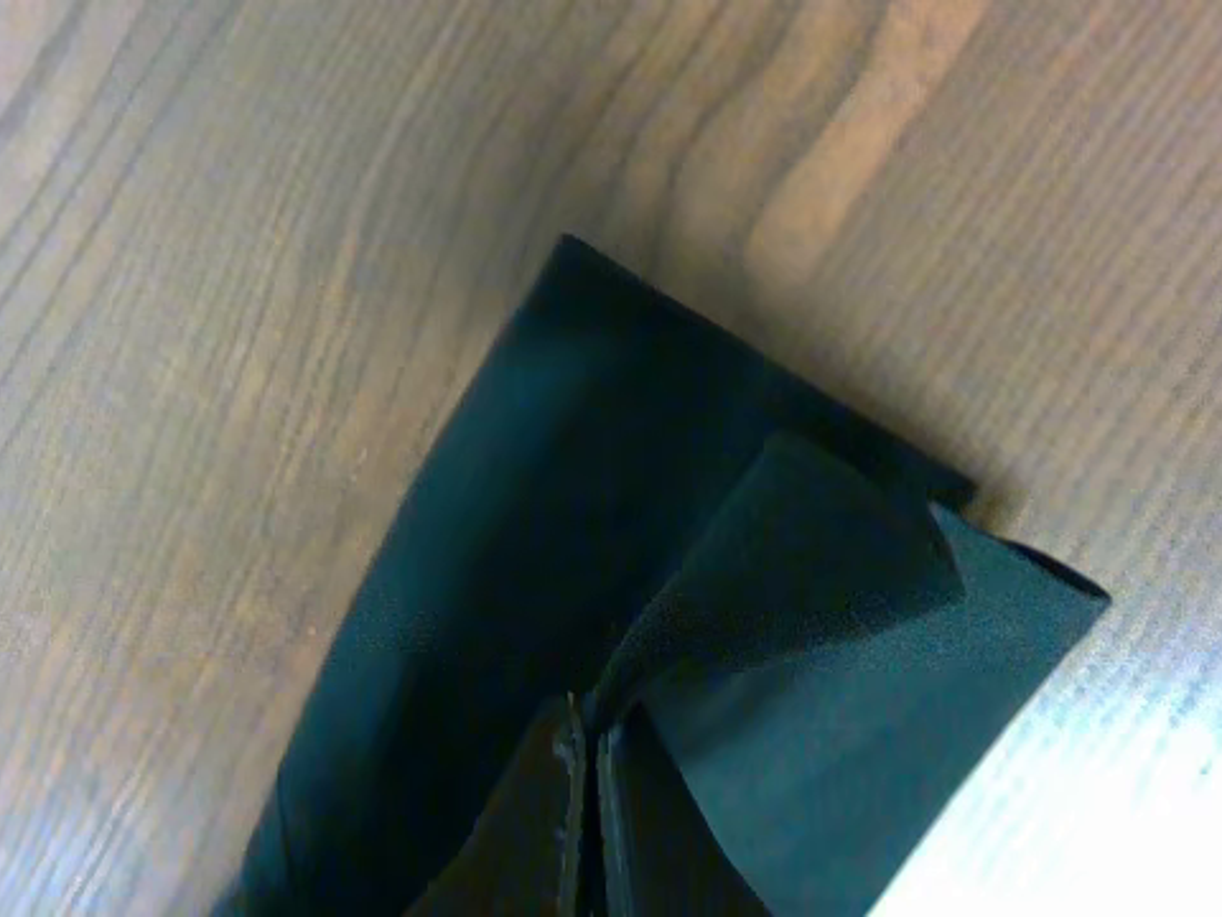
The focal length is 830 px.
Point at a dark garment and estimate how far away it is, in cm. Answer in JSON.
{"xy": [660, 500], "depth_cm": 20.9}
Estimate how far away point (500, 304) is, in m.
0.22
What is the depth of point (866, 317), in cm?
19.2
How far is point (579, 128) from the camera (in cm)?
21.5
